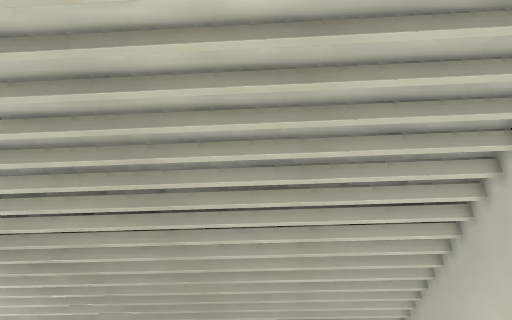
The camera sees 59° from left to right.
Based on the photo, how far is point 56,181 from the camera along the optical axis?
103.6cm

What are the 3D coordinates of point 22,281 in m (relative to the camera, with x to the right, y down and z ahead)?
(-0.787, 0.410, 1.519)

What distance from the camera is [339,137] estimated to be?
93.2 centimetres

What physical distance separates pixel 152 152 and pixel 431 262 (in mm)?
914

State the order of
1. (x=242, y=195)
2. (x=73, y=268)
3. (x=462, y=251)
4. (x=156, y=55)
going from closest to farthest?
1. (x=156, y=55)
2. (x=242, y=195)
3. (x=462, y=251)
4. (x=73, y=268)

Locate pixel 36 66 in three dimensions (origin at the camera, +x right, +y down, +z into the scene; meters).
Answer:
(-0.389, -0.166, 0.799)

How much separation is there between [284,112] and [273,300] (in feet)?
3.170

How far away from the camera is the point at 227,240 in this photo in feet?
4.057

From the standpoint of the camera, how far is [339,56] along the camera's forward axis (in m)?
0.776

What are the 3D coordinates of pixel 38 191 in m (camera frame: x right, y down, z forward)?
(-0.500, 0.072, 1.036)

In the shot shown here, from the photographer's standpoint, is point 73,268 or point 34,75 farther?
point 73,268

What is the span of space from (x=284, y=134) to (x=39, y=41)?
48.4cm

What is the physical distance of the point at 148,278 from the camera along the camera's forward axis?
4.903ft

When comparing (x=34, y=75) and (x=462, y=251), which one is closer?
(x=34, y=75)

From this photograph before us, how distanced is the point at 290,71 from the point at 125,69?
0.293 meters

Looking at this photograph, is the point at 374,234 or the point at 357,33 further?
the point at 374,234

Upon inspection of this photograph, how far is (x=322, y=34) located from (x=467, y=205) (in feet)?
2.301

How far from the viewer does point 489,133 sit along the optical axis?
2.990 ft

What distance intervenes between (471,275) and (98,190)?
94.7cm

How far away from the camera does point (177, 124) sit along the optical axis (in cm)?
85.5

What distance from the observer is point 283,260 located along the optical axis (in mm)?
1396

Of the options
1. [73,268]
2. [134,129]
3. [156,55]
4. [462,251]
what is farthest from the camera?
[73,268]

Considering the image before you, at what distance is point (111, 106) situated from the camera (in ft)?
2.887
